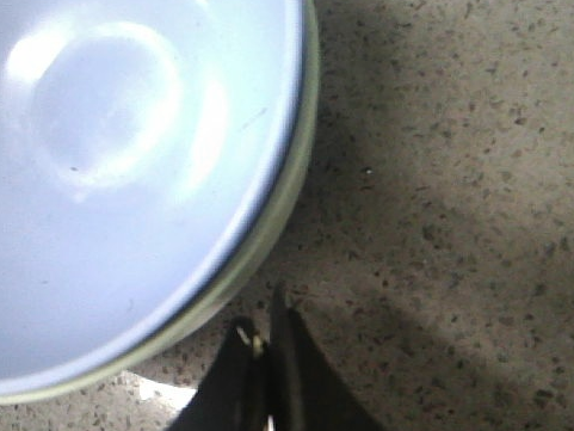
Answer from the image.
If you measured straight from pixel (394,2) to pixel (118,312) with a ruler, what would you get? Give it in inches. Around 4.5 inches.
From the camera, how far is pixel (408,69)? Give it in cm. Depth: 16.3 centimeters.
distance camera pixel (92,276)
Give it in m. I'd say 0.146 meters.
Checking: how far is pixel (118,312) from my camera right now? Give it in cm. It's roughly 13.0 centimeters from the lens.
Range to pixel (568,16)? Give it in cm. It's roughly 15.6 centimeters from the lens.
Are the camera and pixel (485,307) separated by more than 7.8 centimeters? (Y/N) Y
